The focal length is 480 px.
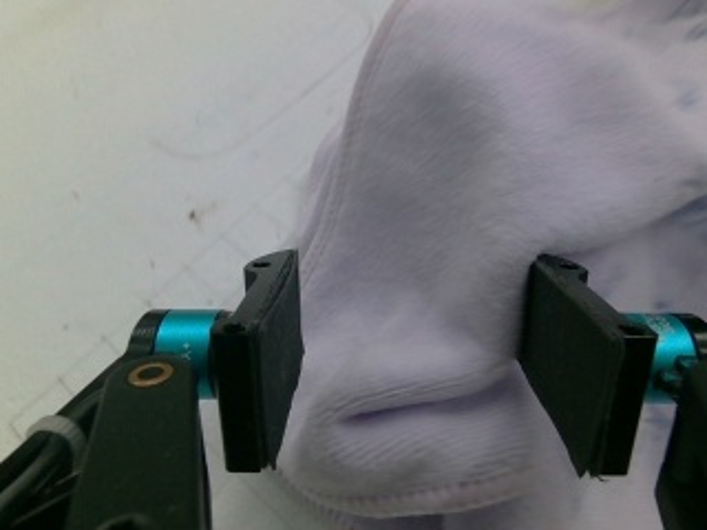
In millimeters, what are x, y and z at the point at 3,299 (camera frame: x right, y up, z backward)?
(-137, -13, -190)

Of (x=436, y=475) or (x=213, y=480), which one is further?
(x=213, y=480)

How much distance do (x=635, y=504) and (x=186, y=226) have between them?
7.47 inches

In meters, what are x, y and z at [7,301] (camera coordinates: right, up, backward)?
(-0.135, -0.014, -0.189)

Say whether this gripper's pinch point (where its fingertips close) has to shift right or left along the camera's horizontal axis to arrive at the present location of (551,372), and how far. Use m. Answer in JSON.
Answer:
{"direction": "right", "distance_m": 0.025}

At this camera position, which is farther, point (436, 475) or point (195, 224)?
point (195, 224)

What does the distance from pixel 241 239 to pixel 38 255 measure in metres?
0.084

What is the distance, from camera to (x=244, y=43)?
268 mm

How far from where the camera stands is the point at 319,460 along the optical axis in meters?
0.108

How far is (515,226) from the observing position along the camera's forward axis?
0.331 feet

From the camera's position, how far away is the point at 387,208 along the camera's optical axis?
4.70 inches

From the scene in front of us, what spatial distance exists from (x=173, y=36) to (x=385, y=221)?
0.735 ft

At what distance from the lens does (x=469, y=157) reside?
0.110 m

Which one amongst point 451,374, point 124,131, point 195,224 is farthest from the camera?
point 124,131

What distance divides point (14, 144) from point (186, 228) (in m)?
0.107

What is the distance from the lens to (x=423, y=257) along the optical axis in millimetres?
115

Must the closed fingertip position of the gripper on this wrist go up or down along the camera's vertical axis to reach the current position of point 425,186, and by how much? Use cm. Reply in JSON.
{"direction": "up", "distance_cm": 2.6}

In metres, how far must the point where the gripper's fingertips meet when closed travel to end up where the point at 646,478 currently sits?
0.102

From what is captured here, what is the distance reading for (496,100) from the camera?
0.355 ft

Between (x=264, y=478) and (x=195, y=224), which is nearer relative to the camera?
(x=264, y=478)

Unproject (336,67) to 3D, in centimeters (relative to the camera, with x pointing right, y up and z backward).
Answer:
(-0.9, 10.5, -25.4)

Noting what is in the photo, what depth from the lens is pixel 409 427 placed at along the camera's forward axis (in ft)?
0.342

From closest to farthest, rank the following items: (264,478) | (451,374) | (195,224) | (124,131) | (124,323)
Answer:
(451,374) → (264,478) → (124,323) → (195,224) → (124,131)

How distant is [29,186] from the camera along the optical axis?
0.219 metres

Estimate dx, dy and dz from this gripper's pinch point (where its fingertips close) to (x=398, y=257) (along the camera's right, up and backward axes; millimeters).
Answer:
(0, 9, -6)

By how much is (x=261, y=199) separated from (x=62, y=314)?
0.293 feet

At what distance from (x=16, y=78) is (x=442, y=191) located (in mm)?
263
